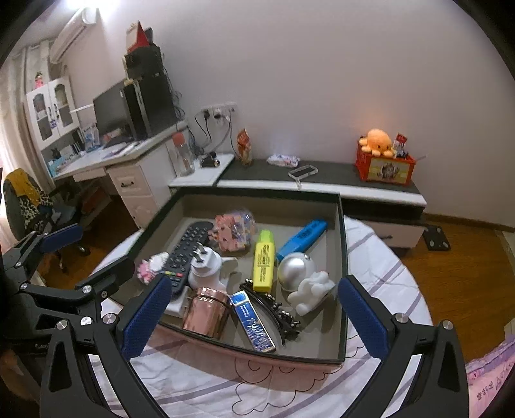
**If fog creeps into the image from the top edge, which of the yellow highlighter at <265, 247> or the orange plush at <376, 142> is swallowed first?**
The orange plush.

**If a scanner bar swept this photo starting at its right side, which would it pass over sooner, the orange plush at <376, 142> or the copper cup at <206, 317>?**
The orange plush.

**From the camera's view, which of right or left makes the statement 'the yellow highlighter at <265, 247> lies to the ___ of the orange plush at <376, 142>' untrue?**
Right.

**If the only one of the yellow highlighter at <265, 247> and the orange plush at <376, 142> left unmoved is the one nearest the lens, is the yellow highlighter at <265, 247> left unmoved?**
Yes.

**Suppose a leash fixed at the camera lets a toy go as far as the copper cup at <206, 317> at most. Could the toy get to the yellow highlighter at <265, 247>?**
No.

